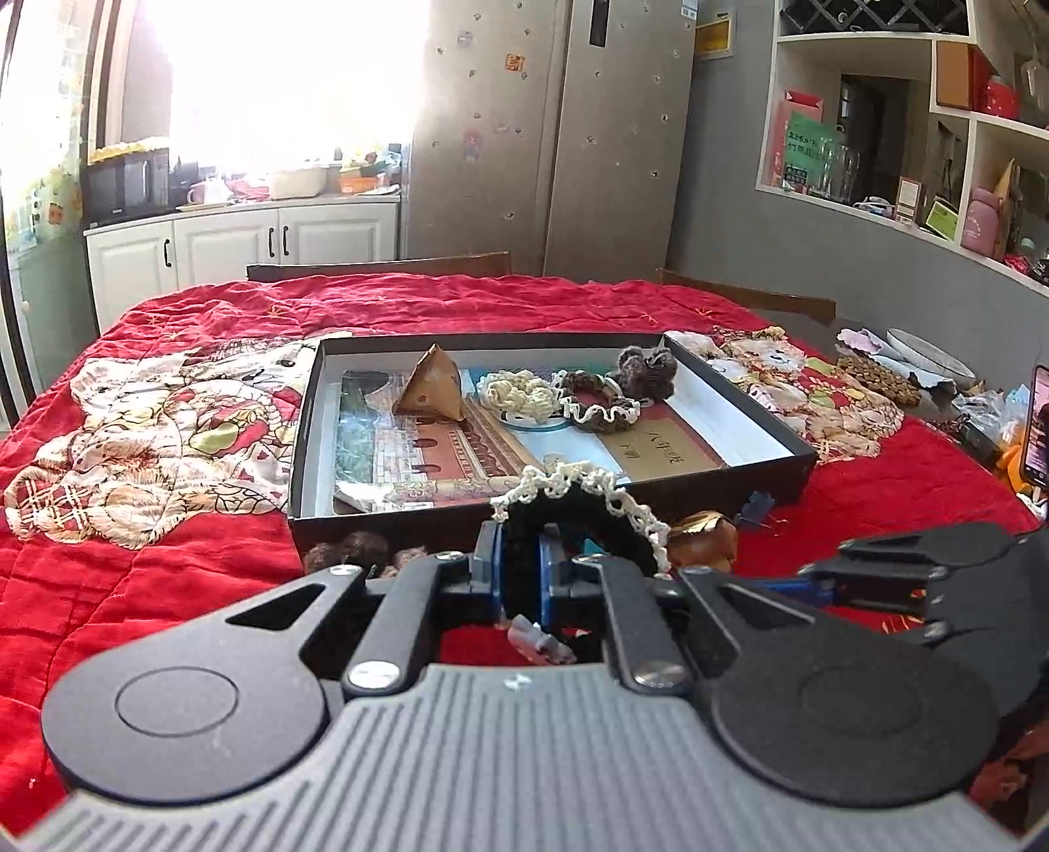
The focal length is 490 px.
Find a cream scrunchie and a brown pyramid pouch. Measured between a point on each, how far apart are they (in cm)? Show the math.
Cream scrunchie: pixel (515, 392), depth ≈ 32.9 cm
Brown pyramid pouch: pixel (432, 387), depth ≈ 32.7 cm
Difference in the image plane ≈ 5.6 cm
Depth difference = 32.9 − 32.7 = 0.2 cm
Total distance = √(difference in the image plane² + depth difference²) = √(5.6² + 0.2²) = 5.6 cm
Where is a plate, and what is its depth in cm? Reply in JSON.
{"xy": [930, 356], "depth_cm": 66.9}
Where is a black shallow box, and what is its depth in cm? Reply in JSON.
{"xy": [394, 524], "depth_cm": 20.3}
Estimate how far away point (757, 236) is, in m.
1.270
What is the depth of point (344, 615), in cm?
8.1
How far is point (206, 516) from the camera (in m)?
0.231
